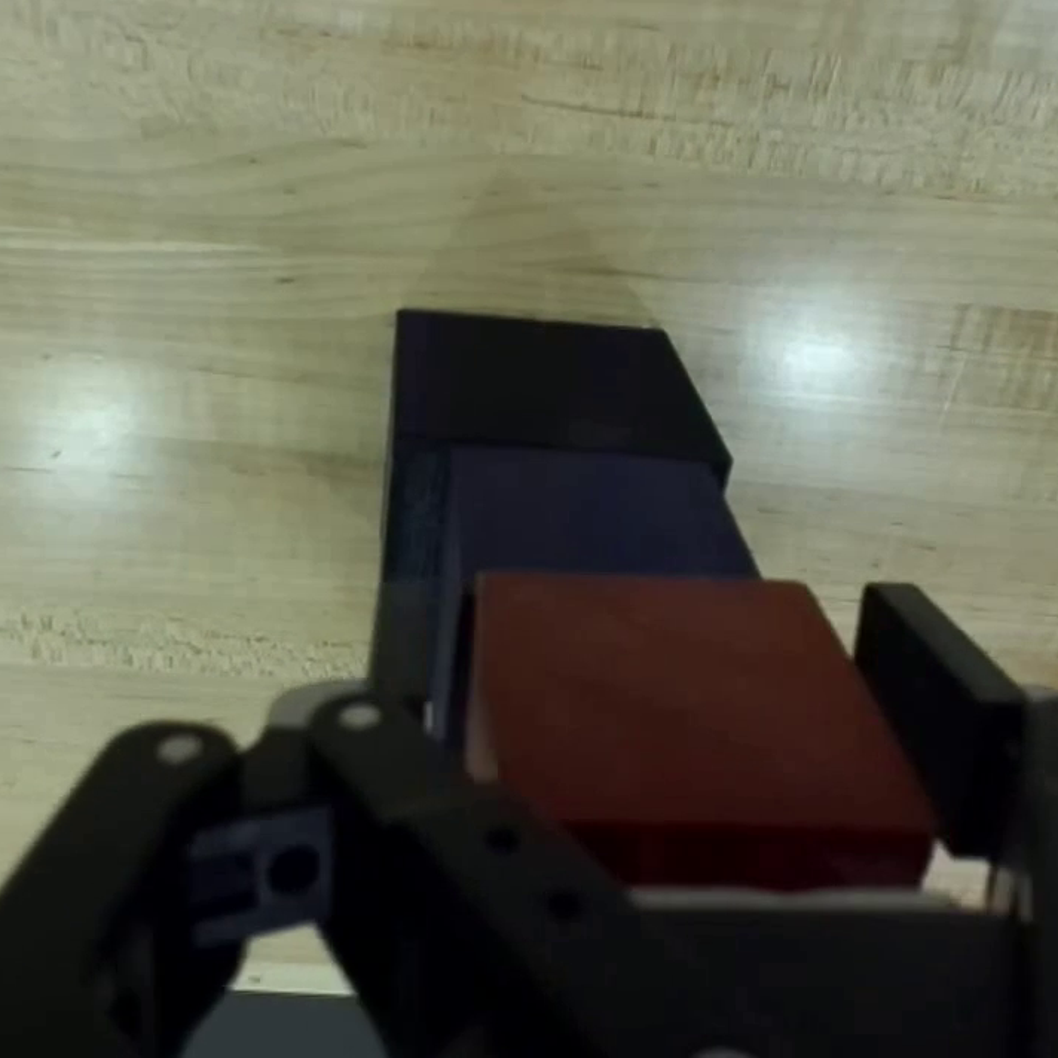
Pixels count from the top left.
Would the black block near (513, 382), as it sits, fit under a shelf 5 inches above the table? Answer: Yep.
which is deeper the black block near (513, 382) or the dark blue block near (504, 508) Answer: That's the black block.
